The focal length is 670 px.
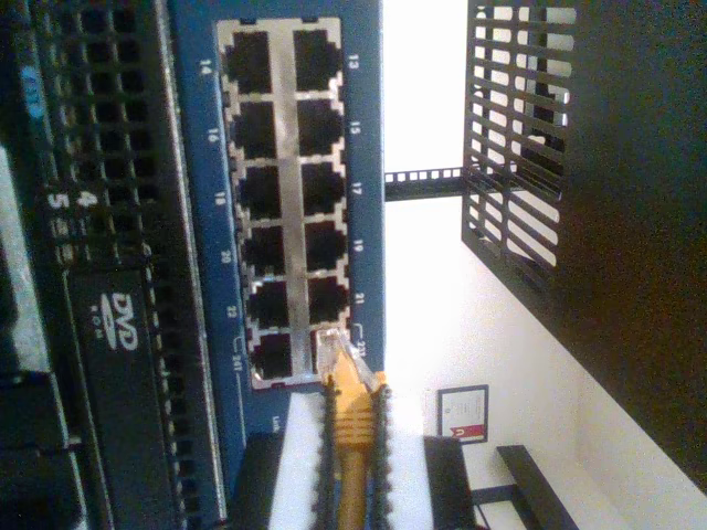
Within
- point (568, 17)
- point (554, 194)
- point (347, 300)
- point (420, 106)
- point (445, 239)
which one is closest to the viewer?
point (347, 300)

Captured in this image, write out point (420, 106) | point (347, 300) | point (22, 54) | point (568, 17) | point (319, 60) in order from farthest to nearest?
point (420, 106) > point (568, 17) > point (347, 300) > point (319, 60) > point (22, 54)

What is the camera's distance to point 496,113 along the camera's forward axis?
545 millimetres

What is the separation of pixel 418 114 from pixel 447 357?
7.853ft

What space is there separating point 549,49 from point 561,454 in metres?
4.74

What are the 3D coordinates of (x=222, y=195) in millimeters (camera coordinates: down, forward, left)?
(-15, 150, 31)

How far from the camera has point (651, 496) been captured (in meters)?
3.76

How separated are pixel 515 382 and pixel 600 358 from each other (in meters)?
4.21

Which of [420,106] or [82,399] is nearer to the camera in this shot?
[82,399]

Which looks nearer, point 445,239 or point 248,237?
point 248,237

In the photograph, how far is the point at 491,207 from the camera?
57.5 cm

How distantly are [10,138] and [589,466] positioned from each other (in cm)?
481.4

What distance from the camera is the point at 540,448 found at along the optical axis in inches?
184.81

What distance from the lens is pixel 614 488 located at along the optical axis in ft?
13.69

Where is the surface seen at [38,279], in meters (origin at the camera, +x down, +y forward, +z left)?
(0.004, 0.139, 0.066)

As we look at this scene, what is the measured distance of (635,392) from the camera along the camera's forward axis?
34.8cm

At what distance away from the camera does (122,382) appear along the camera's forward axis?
0.493 feet

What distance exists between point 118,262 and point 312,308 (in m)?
0.05

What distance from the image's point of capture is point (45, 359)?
144 mm

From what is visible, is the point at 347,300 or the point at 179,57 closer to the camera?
the point at 179,57

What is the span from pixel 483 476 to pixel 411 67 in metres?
3.23

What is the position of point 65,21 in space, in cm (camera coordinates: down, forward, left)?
(-4.4, 12.3, 5.4)

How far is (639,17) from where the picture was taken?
31.2 cm
